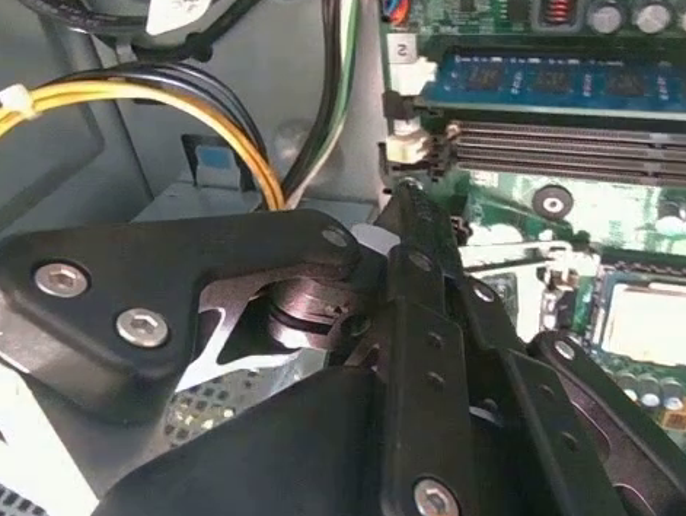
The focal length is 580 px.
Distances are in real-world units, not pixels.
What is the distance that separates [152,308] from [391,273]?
0.05 meters

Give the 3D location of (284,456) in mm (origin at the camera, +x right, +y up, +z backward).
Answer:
(-7, -25, -71)

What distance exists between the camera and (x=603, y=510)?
0.244ft

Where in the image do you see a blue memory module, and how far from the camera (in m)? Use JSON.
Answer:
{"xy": [597, 76], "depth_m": 0.126}

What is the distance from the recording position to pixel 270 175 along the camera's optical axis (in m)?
0.17

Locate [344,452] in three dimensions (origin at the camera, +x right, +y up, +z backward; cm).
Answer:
(0.0, -2.6, -7.6)

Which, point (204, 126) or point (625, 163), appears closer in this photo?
point (625, 163)

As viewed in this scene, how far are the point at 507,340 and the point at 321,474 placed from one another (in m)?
0.06

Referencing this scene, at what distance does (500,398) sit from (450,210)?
9.4 centimetres

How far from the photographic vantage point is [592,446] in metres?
0.09

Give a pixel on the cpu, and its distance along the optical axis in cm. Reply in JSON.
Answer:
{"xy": [670, 324], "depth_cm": 17.4}

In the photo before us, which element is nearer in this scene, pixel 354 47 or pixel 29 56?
pixel 354 47

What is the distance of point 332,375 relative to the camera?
8.8cm

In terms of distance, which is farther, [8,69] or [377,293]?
[8,69]

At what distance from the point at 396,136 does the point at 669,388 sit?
132 millimetres

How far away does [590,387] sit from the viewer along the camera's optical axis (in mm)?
110

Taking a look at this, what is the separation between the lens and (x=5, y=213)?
0.18 m

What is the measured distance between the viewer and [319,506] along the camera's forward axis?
0.07m

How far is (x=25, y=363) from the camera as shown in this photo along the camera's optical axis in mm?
72
